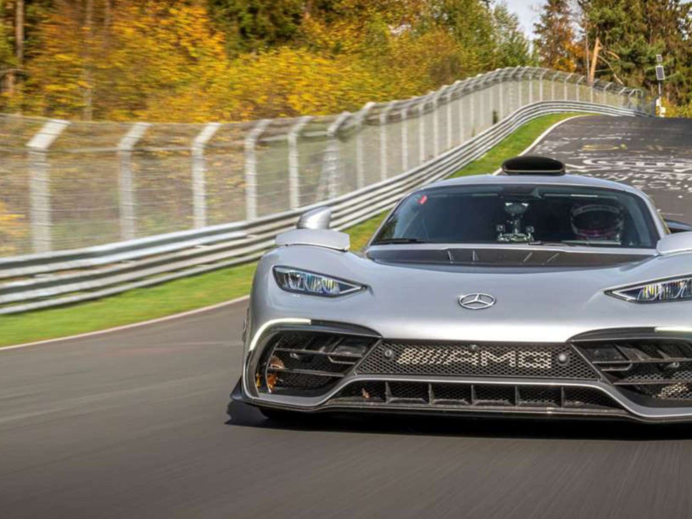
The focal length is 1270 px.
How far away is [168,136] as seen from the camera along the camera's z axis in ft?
55.8

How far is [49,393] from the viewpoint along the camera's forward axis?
7.59 m

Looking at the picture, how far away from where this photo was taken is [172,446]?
5.75 meters

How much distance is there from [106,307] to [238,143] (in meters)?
5.52

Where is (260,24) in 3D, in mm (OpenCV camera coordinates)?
(-3047, -8431, 45515)

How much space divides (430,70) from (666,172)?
16.7m

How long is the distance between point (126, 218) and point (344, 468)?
10894 mm

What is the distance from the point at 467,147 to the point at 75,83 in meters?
10.4

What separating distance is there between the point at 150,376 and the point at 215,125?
10289 millimetres

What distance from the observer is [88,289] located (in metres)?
14.3

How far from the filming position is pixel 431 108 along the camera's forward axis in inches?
1193

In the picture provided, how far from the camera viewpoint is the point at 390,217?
23.3 feet

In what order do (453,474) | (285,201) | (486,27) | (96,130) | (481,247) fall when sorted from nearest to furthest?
(453,474) → (481,247) → (96,130) → (285,201) → (486,27)

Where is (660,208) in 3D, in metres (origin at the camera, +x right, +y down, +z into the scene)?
(6.15, -0.99, 24.65)

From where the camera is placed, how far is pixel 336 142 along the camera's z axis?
22773 mm

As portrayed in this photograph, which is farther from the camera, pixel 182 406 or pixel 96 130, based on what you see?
pixel 96 130

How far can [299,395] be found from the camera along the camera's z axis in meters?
5.60

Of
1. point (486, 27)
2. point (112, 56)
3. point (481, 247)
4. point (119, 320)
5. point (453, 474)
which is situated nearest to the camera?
point (453, 474)

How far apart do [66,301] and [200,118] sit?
1770 cm

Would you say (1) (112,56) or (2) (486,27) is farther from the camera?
(2) (486,27)

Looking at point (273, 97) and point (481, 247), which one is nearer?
point (481, 247)

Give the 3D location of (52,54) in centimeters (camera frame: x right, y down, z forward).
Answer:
(-739, -517, 3218)

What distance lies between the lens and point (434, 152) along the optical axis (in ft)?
99.9
